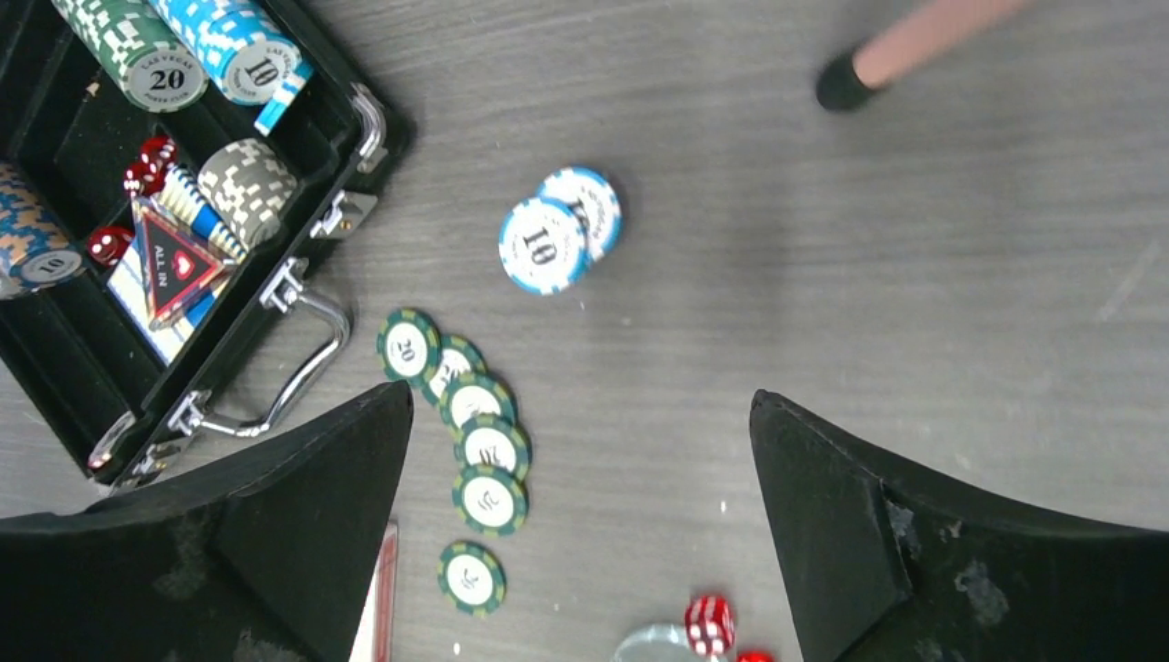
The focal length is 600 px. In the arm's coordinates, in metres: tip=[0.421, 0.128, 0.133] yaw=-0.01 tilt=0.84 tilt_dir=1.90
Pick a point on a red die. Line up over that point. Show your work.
Red die: pixel (707, 613)
Where the gripper would land: (675, 347)
Offset right in the image ~ 0.016 m
Offset up in the image ~ -0.120 m
Image right, in the arm's axes = (cos(yaw), sin(yaw)) = (cos(-0.01), sin(-0.01)) = (1.000, -0.010)
Image up, in the arm's axes = (-sin(yaw), cos(yaw)) = (0.010, 1.000)
Move = offset right * image right + offset up * image up = 0.016 * (1.000, -0.010) + (-0.120) * (0.010, 1.000) = (0.015, -0.120) m
New position = tip + move = (0.421, 0.128) + (0.015, -0.120) = (0.436, 0.008) m
Length of the move = sqrt(0.015**2 + (-0.120)**2) = 0.121 m
Already lined up (within 0.02 m)? 0.121 >= 0.02, so no
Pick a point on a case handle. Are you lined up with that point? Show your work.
Case handle: pixel (286, 295)
Where the gripper would land: (675, 347)
Offset right in the image ~ -0.183 m
Offset up in the image ~ 0.019 m
Image right, in the arm's axes = (cos(yaw), sin(yaw)) = (cos(-0.01), sin(-0.01)) = (1.000, -0.010)
Image up, in the arm's axes = (-sin(yaw), cos(yaw)) = (0.010, 1.000)
Move = offset right * image right + offset up * image up = -0.183 * (1.000, -0.010) + 0.019 * (0.010, 1.000) = (-0.183, 0.021) m
New position = tip + move = (0.421, 0.128) + (-0.183, 0.021) = (0.238, 0.149) m
Length of the move = sqrt((-0.183)**2 + 0.021**2) = 0.184 m
Lined up (within 0.02 m)? 0.184 >= 0.02, so no
